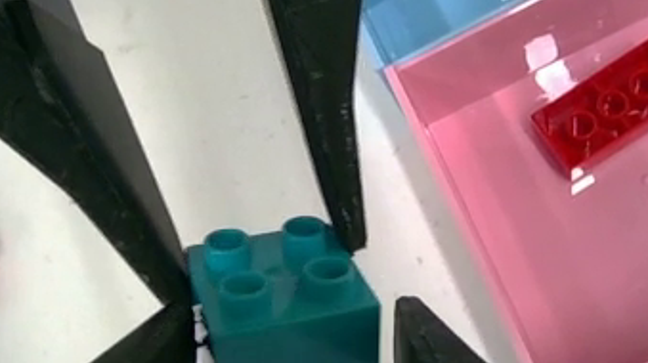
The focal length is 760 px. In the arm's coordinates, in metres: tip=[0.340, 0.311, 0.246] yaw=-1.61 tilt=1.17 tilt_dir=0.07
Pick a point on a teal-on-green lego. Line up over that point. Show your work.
Teal-on-green lego: at (289, 304)
Spot straight below the gripper: (294, 316)
Gap right in the picture ≈ 0.003 m
Gap up in the picture ≈ 0.000 m
Picture right, in the arm's axes = (cos(yaw), sin(yaw)) = (cos(-1.61), sin(-1.61)) = (-0.039, -0.999)
Picture up, in the arm's axes = (-sin(yaw), cos(yaw)) = (0.999, -0.039)
Move = gap right × picture right + gap up × picture up = 0.003 × (-0.039, -0.999) + 0.000 × (0.999, -0.039) = (0.000, -0.003) m
Goal = tip + move = (0.340, 0.311) + (0.000, -0.003) = (0.340, 0.308) m
Length of the move = √(0.000² + (-0.003)²) = 0.003 m
Already lined up (within 0.02 m)? 0.003 < 0.02, so yes
